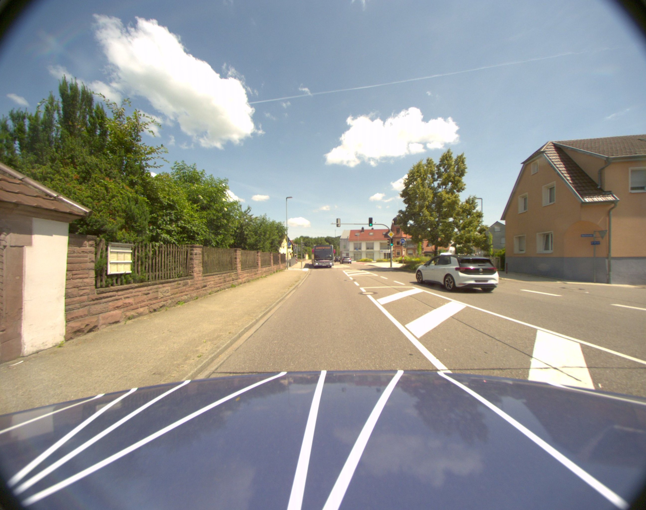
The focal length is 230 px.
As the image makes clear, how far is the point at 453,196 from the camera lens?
20.4m

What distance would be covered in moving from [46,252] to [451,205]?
68.3 ft

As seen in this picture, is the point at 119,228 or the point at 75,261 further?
the point at 119,228

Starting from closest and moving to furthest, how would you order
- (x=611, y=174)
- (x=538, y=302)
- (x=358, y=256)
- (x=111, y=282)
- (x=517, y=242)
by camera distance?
(x=111, y=282), (x=538, y=302), (x=611, y=174), (x=517, y=242), (x=358, y=256)

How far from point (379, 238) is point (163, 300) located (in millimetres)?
61574

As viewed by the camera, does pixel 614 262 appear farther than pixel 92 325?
Yes

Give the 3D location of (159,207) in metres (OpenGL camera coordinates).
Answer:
(-4.64, 1.39, -6.37)

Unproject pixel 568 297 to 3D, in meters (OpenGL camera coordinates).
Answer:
(9.81, -1.60, -9.11)

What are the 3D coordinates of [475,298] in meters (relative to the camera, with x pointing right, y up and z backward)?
(5.75, -1.58, -8.64)

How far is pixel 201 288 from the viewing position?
802 centimetres

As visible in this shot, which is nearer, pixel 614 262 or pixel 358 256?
pixel 614 262

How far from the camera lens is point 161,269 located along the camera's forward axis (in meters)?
6.82

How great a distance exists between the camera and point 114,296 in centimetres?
478

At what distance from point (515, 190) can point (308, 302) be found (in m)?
20.8

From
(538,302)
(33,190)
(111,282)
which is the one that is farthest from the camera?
(538,302)

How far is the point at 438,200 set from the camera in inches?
783

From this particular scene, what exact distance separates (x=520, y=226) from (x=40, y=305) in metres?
25.5

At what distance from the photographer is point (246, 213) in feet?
82.9

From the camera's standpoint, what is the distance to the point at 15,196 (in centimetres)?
342

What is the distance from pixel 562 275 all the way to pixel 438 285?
10.9 meters

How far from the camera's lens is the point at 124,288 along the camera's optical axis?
17.0 ft

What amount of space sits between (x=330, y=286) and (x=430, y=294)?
4.94m

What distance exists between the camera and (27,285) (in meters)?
3.39
